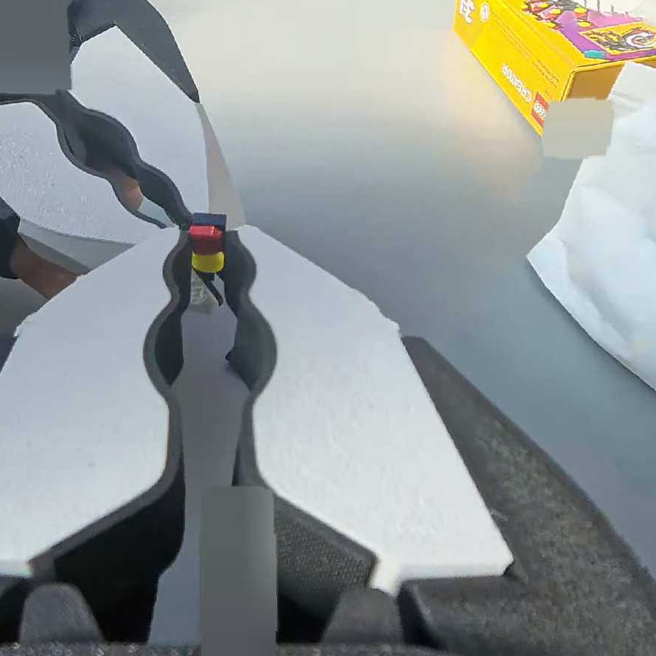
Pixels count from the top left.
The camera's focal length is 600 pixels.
The spot at pixel x=73, y=227 is more remote from the camera than the spot at pixel x=119, y=440 by 69 mm.
The distance between the lens and the spot at pixel x=478, y=125 is 367 mm.
The camera is separated from the spot at pixel x=130, y=176 by 176 mm.
Measured from the camera, the spot at pixel x=9, y=216 is 141 mm away.
The depth of the spot at pixel x=493, y=262 is 305 mm.
The distance between the lens and the spot at pixel x=648, y=50 is 325 mm.
